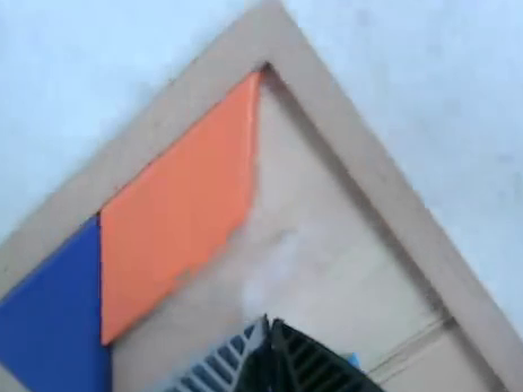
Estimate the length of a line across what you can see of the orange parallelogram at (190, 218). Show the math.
Real size ~ 2.4 cm
Edges: (146, 169), (218, 249)
Apparent size = sqrt((218 - 146)**2 + (249 - 169)**2) = 108 px
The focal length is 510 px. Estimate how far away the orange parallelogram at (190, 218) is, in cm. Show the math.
Distance = focal length * real size / apparent size = 510 * 2.4 / 108 = 11.3 cm
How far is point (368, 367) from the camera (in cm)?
13.2
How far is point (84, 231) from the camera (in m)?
0.118
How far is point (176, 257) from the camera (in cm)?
11.8
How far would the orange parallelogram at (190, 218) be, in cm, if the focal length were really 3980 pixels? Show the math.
Distance = focal length * real size / apparent size = 3980 * 2.4 / 108 = 88.4 cm
